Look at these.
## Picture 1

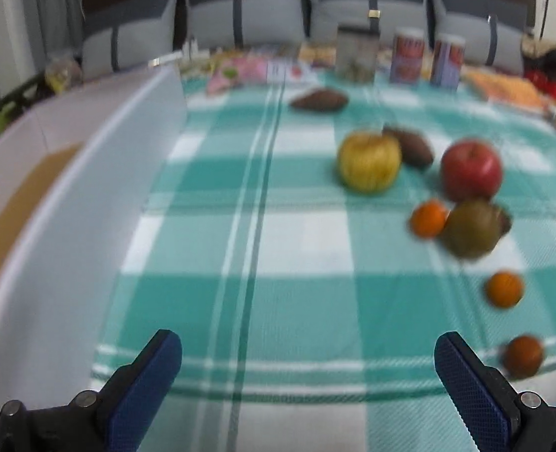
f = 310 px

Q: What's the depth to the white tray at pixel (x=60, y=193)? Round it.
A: 17 cm
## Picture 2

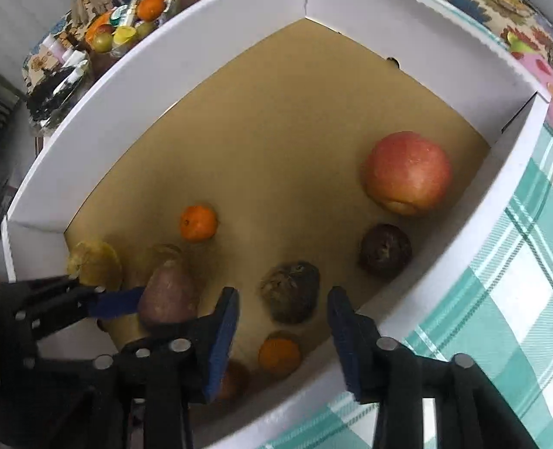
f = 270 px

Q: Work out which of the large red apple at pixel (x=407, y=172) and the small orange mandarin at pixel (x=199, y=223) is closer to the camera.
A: the large red apple
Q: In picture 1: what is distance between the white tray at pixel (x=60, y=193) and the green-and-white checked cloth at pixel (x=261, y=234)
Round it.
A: 17 cm
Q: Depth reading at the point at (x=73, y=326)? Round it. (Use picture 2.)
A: 20 cm
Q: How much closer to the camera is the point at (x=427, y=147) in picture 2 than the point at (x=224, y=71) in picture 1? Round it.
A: 37 cm
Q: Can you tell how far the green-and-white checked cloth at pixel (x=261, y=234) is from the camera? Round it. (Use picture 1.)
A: 27 cm
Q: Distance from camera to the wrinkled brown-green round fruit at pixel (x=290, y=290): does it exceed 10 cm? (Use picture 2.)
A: yes
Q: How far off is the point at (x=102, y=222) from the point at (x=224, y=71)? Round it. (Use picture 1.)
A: 41 cm
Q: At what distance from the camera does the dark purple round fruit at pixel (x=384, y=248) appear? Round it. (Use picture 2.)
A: 18 cm
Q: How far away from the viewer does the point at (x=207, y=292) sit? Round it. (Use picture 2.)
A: 22 cm
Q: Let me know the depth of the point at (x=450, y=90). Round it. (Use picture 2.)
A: 21 cm
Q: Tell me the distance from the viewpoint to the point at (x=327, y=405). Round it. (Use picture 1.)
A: 16 cm
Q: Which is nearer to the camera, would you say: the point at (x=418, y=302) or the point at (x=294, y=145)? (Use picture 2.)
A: the point at (x=418, y=302)
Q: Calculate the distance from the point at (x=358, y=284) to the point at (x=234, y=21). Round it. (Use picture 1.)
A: 133 cm
